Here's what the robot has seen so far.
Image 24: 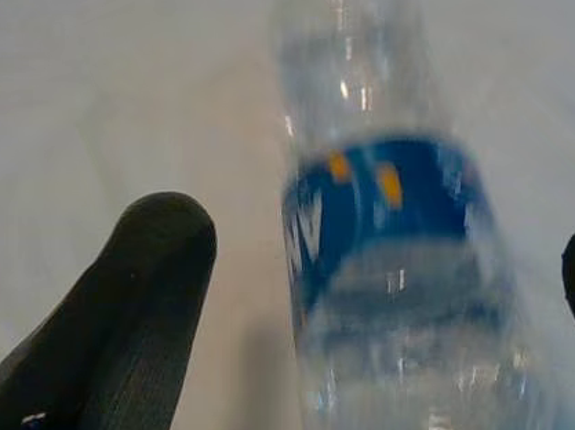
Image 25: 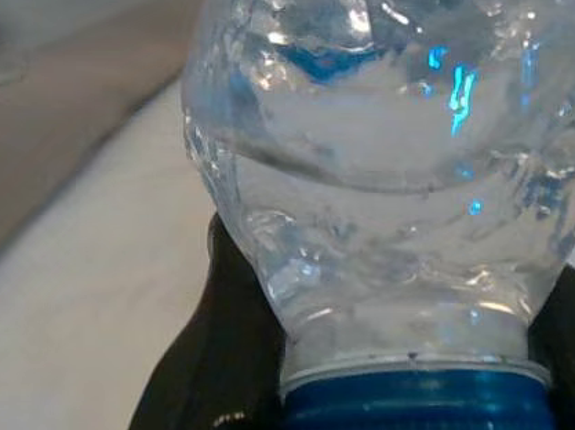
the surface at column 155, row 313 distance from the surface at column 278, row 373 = 22.4 cm
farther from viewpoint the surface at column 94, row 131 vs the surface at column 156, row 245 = the surface at column 94, row 131
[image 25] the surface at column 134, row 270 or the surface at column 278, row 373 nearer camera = the surface at column 278, row 373
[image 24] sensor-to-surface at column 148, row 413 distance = 7.5 cm
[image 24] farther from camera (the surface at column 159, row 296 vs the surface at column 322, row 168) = the surface at column 322, row 168
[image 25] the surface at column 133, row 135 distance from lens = 41.3 cm
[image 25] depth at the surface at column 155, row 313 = 27.7 cm
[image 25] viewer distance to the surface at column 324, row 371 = 6.2 cm
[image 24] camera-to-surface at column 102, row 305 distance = 7.0 cm
